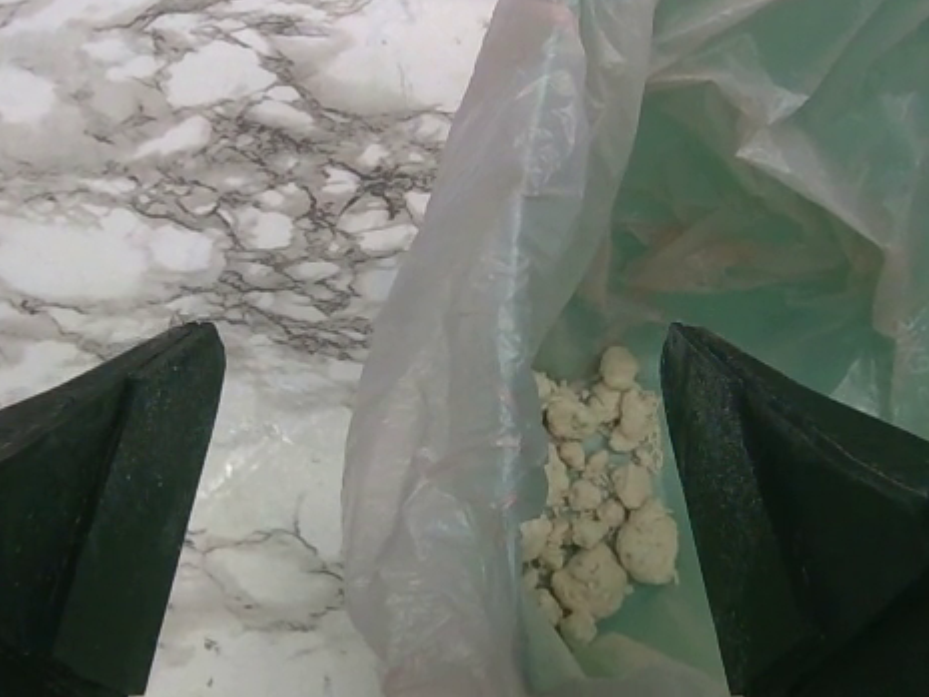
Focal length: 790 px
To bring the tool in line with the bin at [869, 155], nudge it right.
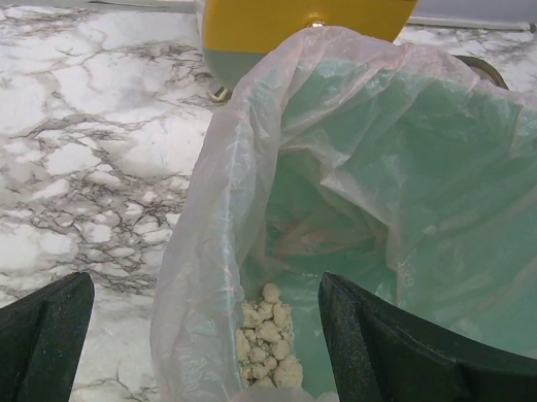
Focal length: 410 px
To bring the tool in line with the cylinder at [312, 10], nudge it right.
